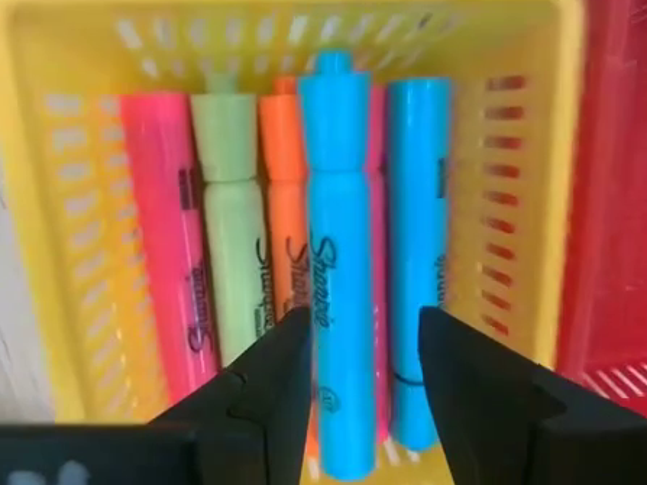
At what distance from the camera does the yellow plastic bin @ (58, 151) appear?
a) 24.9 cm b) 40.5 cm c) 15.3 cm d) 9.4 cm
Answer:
d
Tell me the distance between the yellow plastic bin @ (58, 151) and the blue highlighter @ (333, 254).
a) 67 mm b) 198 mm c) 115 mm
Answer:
a
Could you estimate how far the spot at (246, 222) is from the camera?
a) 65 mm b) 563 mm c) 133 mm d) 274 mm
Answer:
c
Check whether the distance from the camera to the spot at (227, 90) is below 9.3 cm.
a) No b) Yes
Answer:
a
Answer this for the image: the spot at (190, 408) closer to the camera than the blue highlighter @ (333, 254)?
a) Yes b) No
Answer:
a
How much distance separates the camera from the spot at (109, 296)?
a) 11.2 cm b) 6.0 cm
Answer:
a
